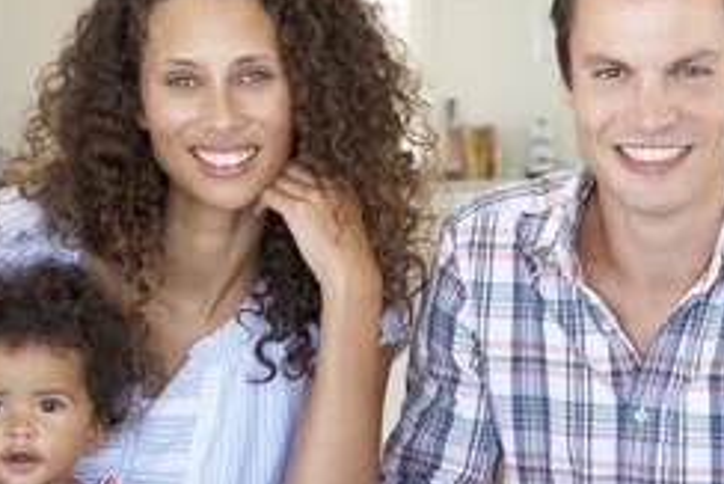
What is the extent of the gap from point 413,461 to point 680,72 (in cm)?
57

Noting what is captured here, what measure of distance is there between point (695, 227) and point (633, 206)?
3.3 inches

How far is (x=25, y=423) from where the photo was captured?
213 cm

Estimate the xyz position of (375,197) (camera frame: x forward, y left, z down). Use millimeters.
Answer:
(2385, -17, -55)

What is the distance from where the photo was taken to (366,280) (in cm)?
224

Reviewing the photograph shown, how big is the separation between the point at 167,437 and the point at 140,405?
0.16 ft

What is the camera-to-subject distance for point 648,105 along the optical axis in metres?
2.18

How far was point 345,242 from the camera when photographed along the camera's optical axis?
7.37 ft

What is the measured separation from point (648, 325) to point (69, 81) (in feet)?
2.59

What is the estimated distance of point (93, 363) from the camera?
7.06ft

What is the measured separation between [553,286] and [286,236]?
34cm

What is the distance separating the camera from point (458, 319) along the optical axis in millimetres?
2332

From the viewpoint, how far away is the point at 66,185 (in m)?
2.38

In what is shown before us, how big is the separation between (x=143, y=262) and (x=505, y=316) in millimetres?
446

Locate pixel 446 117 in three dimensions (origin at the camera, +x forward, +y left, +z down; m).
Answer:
(11.79, -0.52, -0.77)

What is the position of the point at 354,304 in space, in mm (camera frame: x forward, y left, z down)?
(2219, 9, 73)

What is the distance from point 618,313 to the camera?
231cm

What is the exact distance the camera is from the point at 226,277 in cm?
236
